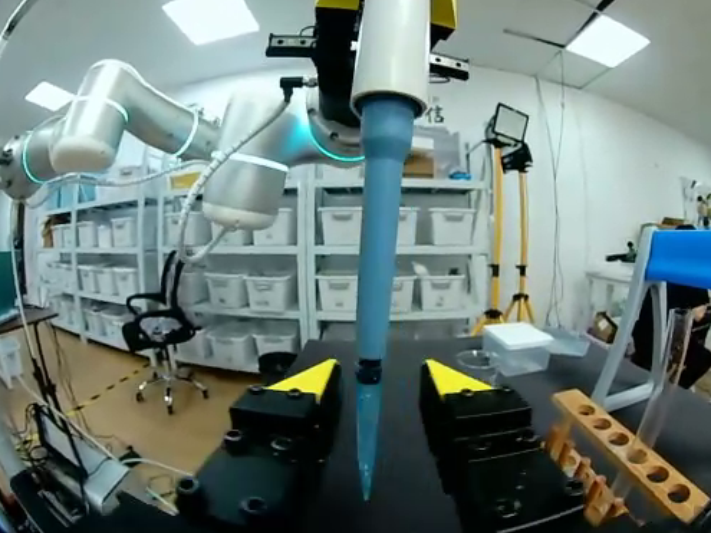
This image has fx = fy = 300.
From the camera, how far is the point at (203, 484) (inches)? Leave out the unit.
2.1
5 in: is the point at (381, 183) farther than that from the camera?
nope
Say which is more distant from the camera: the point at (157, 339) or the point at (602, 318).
point at (602, 318)
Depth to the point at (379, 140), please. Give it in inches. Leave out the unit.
3.2
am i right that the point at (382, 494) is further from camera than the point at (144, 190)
nope
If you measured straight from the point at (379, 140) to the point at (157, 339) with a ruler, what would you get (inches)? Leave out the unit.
69.8
